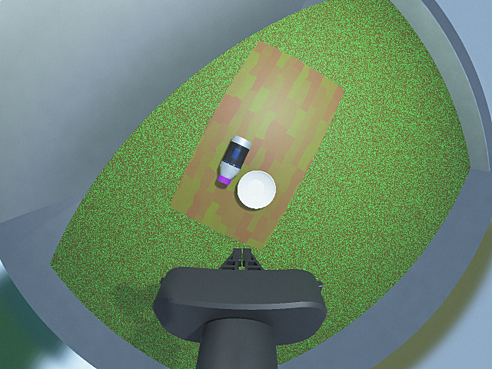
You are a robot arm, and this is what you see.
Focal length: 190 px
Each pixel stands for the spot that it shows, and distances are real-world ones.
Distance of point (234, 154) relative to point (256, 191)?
~109 mm
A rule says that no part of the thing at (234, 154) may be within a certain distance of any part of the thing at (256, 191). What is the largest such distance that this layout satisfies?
~12 mm
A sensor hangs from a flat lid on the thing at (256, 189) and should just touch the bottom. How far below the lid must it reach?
~23 mm
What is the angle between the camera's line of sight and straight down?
~9°
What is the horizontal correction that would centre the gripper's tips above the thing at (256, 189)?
~44 mm
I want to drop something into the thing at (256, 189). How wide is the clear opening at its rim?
~85 mm
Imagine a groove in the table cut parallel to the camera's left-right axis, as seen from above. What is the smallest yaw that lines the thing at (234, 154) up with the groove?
~65°
